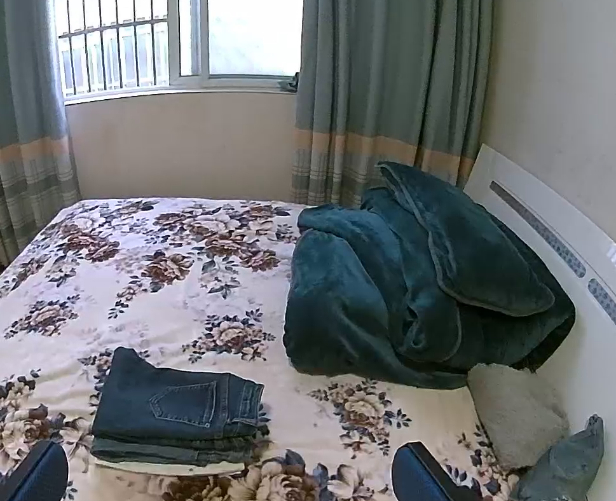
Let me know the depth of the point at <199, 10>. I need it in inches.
That's 55.9 in.
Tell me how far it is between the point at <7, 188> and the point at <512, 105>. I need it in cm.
Straight line: 223.3 cm.
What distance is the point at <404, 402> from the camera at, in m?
Close to 0.826 m.
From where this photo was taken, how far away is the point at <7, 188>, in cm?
Close to 155.2 cm.
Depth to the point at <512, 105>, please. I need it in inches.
The camera is 48.6 in from the point at <512, 105>.
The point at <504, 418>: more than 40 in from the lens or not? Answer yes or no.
No.
